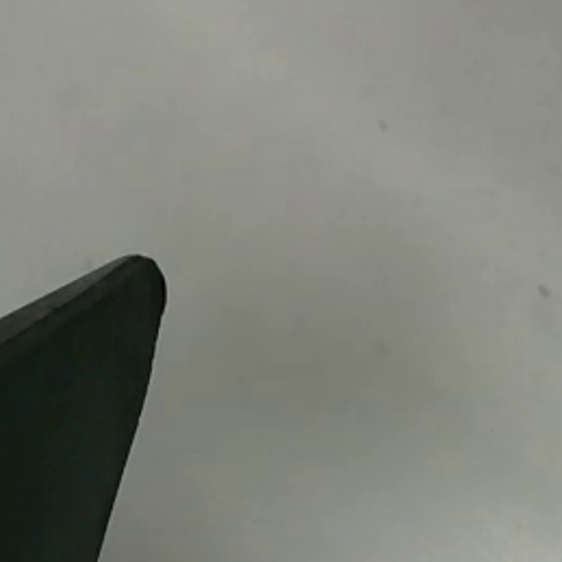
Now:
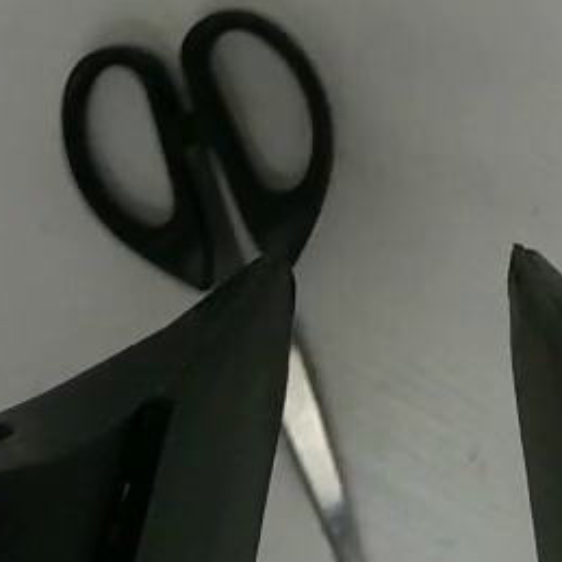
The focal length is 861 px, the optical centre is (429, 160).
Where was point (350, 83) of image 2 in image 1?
out of view
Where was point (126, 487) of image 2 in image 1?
on the gripper
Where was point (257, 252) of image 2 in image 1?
out of view
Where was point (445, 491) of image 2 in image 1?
out of view
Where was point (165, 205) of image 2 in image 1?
out of view
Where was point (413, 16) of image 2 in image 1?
out of view
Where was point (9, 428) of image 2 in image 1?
on the gripper
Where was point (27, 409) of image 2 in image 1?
on the gripper
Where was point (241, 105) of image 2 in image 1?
out of view
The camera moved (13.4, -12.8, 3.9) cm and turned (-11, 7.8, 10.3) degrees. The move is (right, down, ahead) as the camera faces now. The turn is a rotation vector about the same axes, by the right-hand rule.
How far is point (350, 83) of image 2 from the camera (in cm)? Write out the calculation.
Match in image 1: out of view, so can't triangulate
Depth ~ 20.1 cm
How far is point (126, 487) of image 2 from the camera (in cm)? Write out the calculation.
Match in image 1: it moves with the camera, so can't triangulate
Depth ~ 7.2 cm
